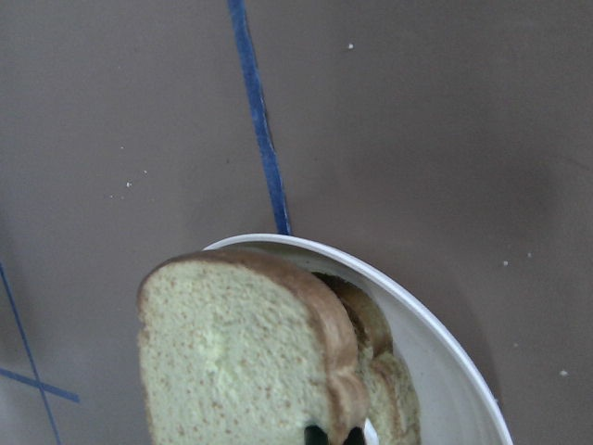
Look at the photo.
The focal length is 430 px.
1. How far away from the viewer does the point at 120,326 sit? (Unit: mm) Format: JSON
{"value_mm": 348}
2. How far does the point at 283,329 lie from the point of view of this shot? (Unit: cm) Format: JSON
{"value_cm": 14.2}
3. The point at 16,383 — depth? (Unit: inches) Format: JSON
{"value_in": 20.9}
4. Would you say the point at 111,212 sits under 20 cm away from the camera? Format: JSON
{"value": false}
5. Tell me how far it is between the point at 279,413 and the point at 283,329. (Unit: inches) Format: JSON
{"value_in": 1.1}
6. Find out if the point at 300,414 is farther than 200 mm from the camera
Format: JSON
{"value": false}
